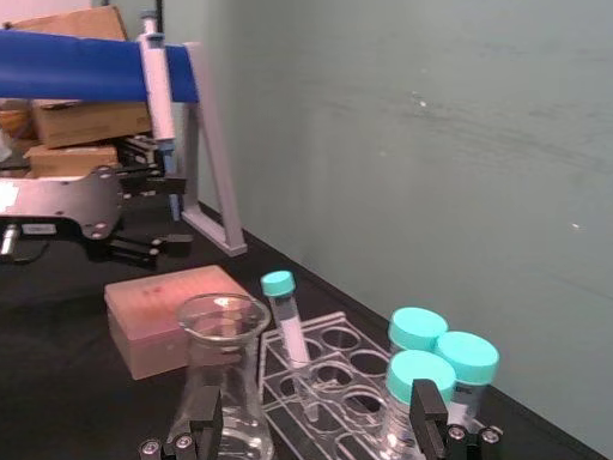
The camera depth at the spot at pixel (259, 53) is 124.6 cm.
Taking depth into account, the spot at pixel (151, 49) and the spot at pixel (259, 53) are 76.9 cm apart.
The spot at pixel (398, 40) sits 89.5 cm from the camera.
Of the spot at pixel (472, 35) and the spot at pixel (116, 64), the camera is farther from the spot at pixel (472, 35).
